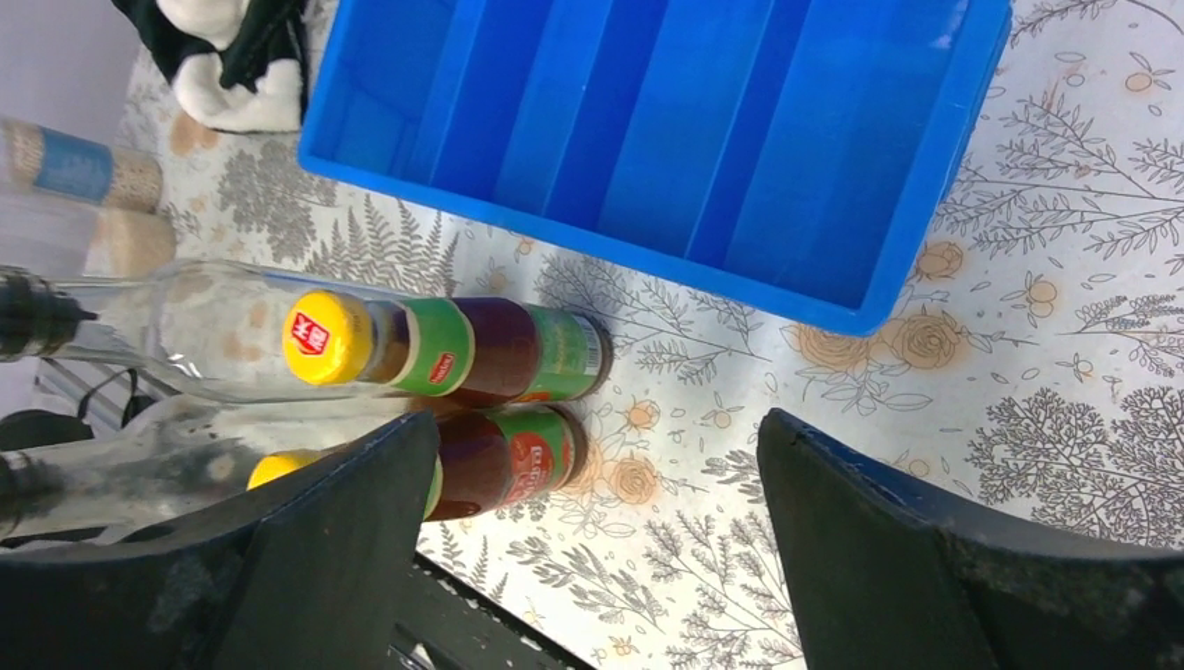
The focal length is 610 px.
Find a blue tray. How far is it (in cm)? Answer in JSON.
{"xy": [750, 175], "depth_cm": 32.3}
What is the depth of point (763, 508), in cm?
32.0
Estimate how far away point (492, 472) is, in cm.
28.2
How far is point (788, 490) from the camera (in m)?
0.121
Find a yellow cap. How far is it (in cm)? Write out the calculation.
Location: (327, 324)
Edges: (328, 292), (328, 384)
Span in the image = 384 - 292 = 92 px
True span: about 3.1 cm
Distance from the camera = focal length * true span / span in the image = 610 * 3.1 / 92 = 20.6 cm
